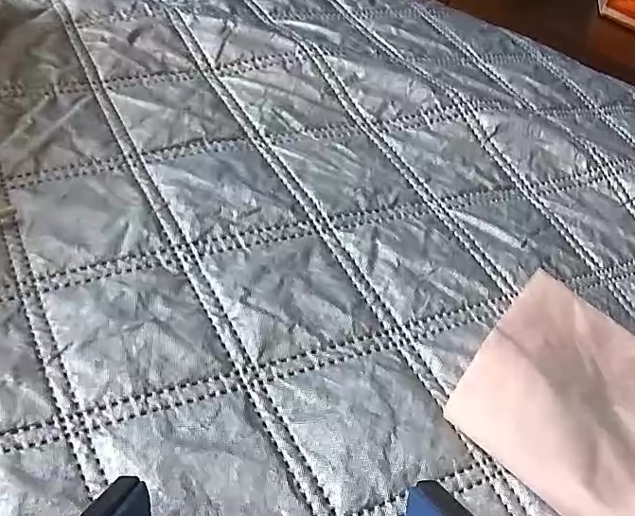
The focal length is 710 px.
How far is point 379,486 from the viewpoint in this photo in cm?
17.9

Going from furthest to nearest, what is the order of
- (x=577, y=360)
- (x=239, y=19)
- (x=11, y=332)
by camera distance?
1. (x=239, y=19)
2. (x=577, y=360)
3. (x=11, y=332)

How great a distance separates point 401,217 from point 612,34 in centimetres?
76.8

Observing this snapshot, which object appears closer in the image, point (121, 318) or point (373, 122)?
point (121, 318)

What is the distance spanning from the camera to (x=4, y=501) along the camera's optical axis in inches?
5.97

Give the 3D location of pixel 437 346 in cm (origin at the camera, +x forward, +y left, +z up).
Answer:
(21.9, -3.8, -2.7)

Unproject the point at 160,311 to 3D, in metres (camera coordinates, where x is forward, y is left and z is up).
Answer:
(0.204, 0.046, -0.015)

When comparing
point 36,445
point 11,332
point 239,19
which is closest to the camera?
point 36,445

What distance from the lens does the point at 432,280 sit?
0.239 metres

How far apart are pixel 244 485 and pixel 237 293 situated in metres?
0.064

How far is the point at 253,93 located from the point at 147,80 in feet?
0.149

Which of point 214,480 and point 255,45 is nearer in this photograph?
point 214,480

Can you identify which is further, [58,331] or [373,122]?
[373,122]

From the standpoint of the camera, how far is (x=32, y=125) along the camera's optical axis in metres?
0.253

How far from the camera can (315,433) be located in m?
0.187

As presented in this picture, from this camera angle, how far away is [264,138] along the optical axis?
0.279m

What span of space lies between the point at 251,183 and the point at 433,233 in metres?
0.069

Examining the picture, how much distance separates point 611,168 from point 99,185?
9.04 inches

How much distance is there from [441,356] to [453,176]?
0.321 ft

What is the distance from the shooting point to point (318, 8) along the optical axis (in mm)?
373

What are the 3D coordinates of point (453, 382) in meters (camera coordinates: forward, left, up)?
(0.211, -0.042, -0.037)

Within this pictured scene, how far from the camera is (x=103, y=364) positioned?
186 mm

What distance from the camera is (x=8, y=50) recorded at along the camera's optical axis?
0.935 feet
